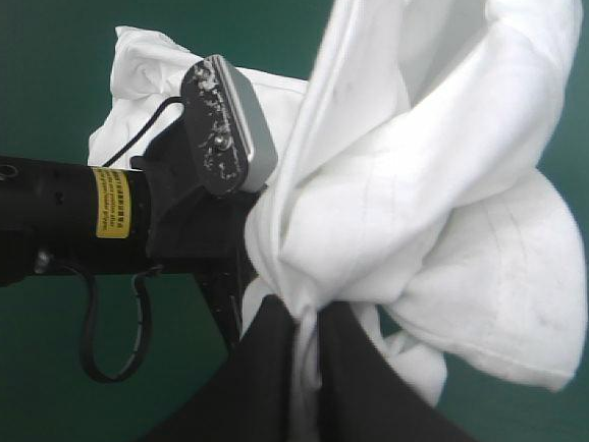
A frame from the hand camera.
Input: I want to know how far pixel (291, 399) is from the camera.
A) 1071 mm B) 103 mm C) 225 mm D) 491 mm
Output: B
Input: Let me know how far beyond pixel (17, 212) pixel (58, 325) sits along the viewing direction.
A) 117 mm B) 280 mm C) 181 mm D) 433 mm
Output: B
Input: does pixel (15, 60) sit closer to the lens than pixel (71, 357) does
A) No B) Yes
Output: A
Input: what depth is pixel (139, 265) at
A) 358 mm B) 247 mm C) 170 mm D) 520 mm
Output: B
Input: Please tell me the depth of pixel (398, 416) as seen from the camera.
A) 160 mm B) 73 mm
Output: B
